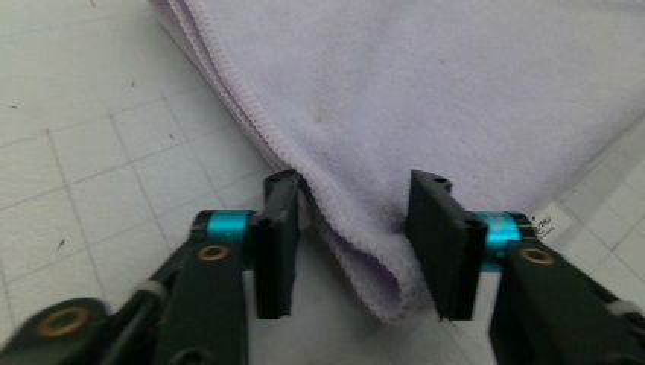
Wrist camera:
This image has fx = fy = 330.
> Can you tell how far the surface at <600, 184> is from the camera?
about 14.7 cm
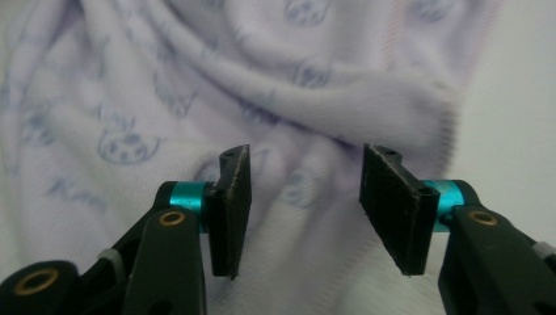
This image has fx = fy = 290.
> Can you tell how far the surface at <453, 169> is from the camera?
about 13.5 cm
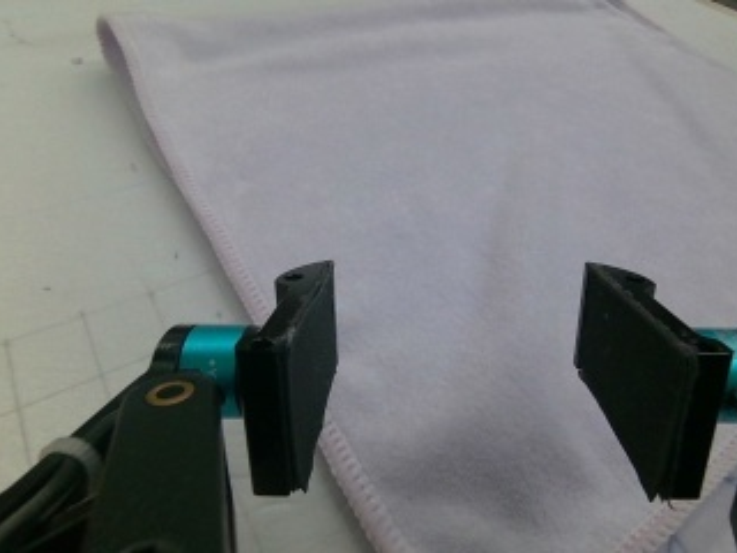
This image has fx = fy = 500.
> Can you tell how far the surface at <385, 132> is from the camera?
about 24.6 cm
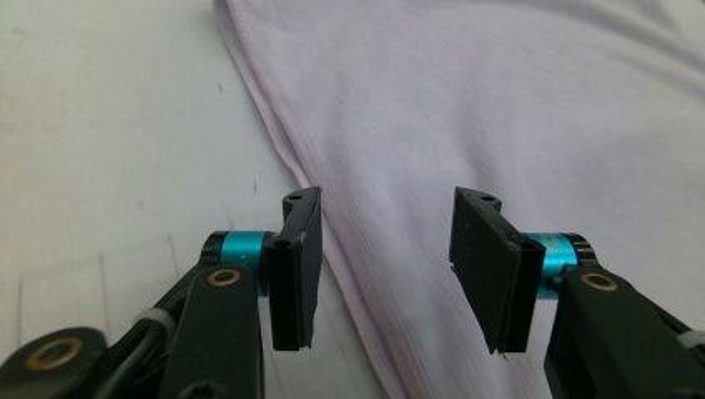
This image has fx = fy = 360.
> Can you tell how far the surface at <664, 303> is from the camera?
about 14.7 cm
